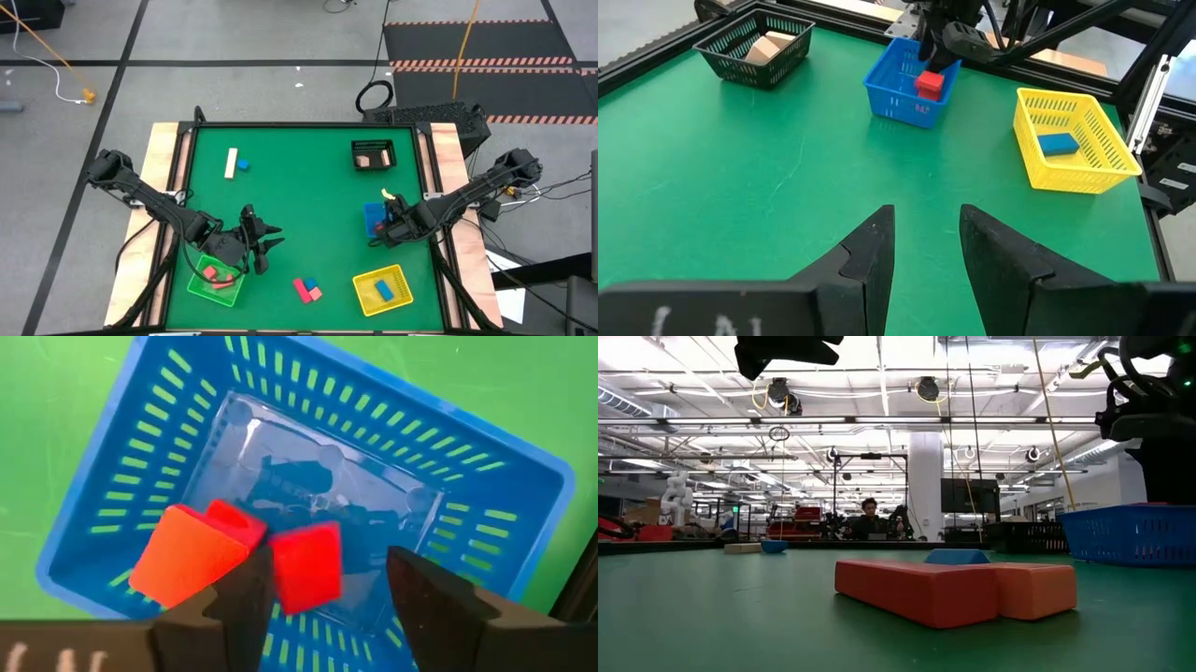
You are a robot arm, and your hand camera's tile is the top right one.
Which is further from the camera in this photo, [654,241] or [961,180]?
[961,180]

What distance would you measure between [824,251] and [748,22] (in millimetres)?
433

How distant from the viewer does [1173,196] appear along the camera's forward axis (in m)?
0.594

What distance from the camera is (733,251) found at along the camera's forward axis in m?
0.289

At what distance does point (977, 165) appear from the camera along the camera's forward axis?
0.400 meters

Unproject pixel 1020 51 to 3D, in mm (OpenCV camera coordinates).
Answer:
(218, -214, 541)

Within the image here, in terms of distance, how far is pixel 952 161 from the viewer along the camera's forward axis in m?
0.400

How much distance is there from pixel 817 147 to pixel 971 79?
12.20 inches

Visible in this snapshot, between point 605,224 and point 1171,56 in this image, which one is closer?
point 605,224

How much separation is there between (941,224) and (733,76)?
0.367 meters

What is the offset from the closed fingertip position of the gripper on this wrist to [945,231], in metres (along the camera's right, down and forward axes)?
(0.039, 0.047, 0.219)

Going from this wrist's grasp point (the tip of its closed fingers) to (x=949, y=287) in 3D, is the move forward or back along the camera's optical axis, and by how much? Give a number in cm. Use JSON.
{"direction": "forward", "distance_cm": 17.9}

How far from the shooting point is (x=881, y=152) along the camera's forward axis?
0.396 m

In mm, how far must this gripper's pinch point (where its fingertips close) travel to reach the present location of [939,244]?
219

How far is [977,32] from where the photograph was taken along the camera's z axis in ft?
1.160

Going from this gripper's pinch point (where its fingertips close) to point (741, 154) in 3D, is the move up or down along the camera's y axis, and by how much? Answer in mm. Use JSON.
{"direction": "up", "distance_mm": 39}

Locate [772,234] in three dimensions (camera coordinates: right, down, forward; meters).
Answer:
(-0.129, 0.064, 0.305)

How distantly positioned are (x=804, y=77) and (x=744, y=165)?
0.195 meters

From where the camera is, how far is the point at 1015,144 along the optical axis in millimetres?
437

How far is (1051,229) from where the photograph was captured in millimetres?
346

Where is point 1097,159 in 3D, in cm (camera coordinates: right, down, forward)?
(26.0, -1.5, 39.5)

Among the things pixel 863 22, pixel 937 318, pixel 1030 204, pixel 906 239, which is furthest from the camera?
pixel 863 22

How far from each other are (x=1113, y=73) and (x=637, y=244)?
809 mm

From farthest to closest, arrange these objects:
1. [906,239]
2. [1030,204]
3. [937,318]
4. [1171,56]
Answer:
[1171,56] → [1030,204] → [906,239] → [937,318]

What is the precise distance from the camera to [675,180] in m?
0.333
